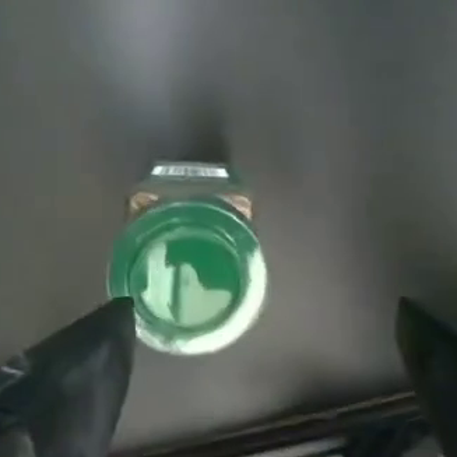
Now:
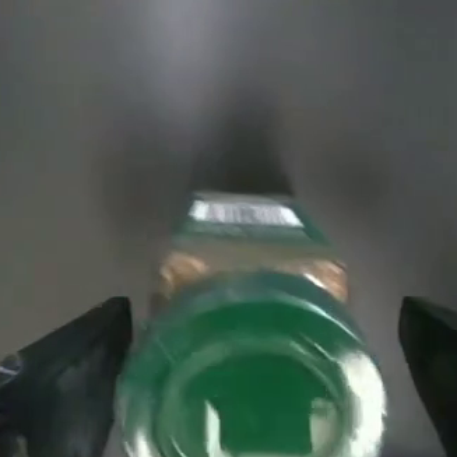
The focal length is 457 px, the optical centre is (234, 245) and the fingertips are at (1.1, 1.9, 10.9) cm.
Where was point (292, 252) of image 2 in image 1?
[217, 189]
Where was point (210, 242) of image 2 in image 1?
[162, 185]
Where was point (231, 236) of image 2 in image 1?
[176, 182]
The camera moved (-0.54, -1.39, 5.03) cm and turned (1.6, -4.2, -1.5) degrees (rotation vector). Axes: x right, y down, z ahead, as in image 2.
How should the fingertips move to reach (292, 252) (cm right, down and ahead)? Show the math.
Match in image 1: (217, 189)
Lens distortion: small
With the camera's turn undone = (217, 189) rotated by (-1.6, 4.2, 1.5) degrees = (252, 202)
Disparity in y = 202 - 252 = -50 px
Pixels from centre = 202 - 245 = -43 px
Depth = (focal length * move down - pixels from centre * move ahead) / disparity = (457 * (-1.39) - (-43) * 5.03) / (-50) = (-635.23 - (-216.29)) / (-50) = -418.94 / (-50) = 8.4 cm
Right of the camera = (x - centre x) * depth / focal length = (292 - 234) * 8.4 / 457 = 1.1 cm
Down from the camera = (y - centre y) * depth / focal length = (252 - 245) * 8.4 / 457 = 0.1 cm
From the fingertips = (right, down, depth) - fingertips = (1.1, 0.1, 8.4) - (1.1, 1.9, 10.9) = (0.0, -1.8, -2.5) cm
Is that point where the fingertips would close? no
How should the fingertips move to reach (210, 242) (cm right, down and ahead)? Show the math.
Match in image 1: (162, 185)
Lens distortion: small
With the camera's turn undone = (162, 185) rotated by (-1.6, 4.2, 1.5) degrees = (198, 197)
Disparity in y = 197 - 242 = -45 px
Pixels from centre = 197 - 245 = -48 px
Depth = (focal length * move down - pixels from centre * move ahead) / disparity = (457 * (-1.39) - (-48) * 5.03) / (-45) = (-635.23 - (-241.44)) / (-45) = -393.79 / (-45) = 8.8 cm
Right of the camera = (x - centre x) * depth / focal length = (210 - 234) * 8.8 / 457 = -0.5 cm
Down from the camera = (y - centre y) * depth / focal length = (242 - 245) * 8.8 / 457 = -0.1 cm
From the fingertips = (right, down, depth) - fingertips = (-0.5, -0.1, 8.8) - (1.1, 1.9, 10.9) = (-1.6, -2.0, -2.1) cm
Is that point where the fingertips would close? no
